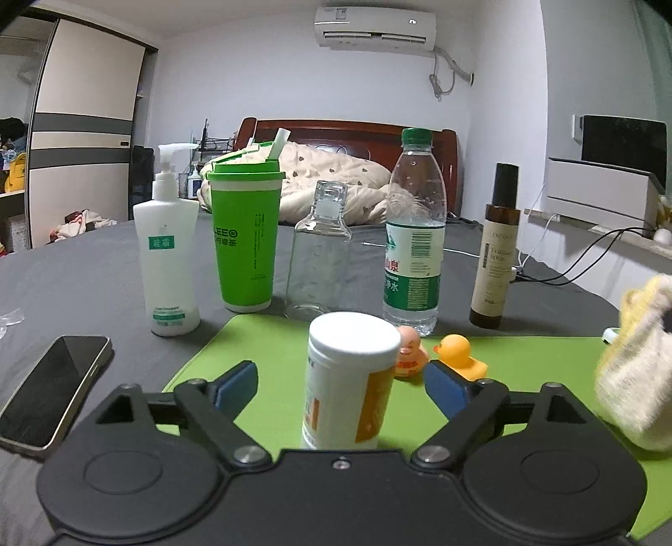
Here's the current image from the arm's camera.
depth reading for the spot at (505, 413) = 3 inches
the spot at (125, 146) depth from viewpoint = 73 inches
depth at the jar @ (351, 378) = 5 inches
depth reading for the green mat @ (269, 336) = 12 inches
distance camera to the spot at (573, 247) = 25 inches
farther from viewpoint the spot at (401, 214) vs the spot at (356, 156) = the spot at (356, 156)
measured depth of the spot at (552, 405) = 3 inches
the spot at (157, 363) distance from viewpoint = 9 inches
